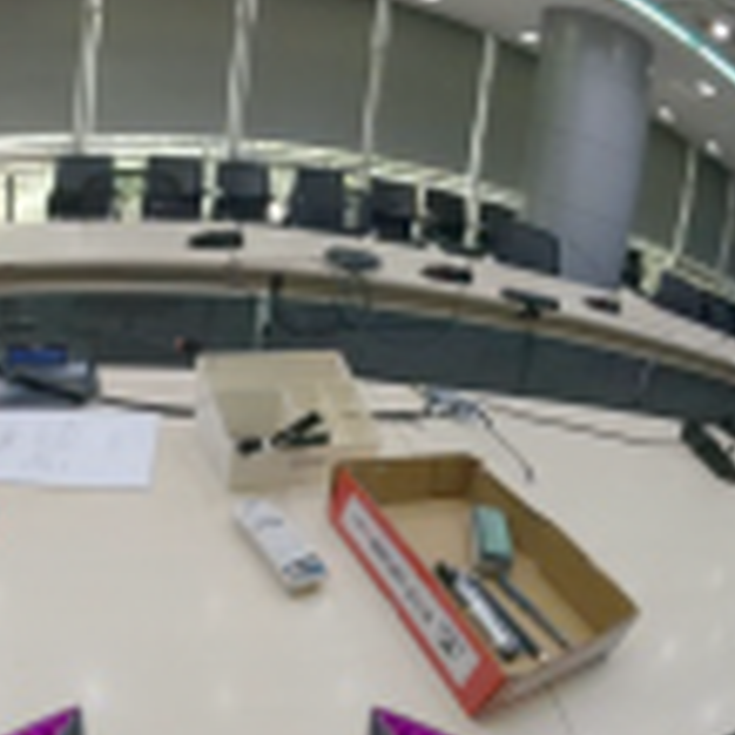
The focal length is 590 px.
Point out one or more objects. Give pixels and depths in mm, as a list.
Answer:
- large pale table [185,691]: 423 mm

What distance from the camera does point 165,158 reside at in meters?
4.59

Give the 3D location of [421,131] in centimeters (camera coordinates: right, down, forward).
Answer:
(70.0, -261.4, 611.9)

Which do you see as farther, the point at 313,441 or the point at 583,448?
the point at 583,448

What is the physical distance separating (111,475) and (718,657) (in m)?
0.85

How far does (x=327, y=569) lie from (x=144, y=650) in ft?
0.68

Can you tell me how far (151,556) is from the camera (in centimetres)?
57.0

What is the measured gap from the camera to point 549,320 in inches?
95.50

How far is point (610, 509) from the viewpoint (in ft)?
2.97

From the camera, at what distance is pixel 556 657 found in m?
0.48

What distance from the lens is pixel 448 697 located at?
0.49m

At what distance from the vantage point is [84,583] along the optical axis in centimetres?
50.8

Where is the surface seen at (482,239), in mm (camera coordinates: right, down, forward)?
(1369, -1519, 6699)

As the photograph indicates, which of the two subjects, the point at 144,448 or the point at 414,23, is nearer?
the point at 144,448

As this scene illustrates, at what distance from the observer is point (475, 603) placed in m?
0.59

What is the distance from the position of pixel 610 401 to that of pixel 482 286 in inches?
84.14

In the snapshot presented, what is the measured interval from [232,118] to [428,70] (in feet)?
7.43

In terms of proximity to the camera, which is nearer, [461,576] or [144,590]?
[144,590]
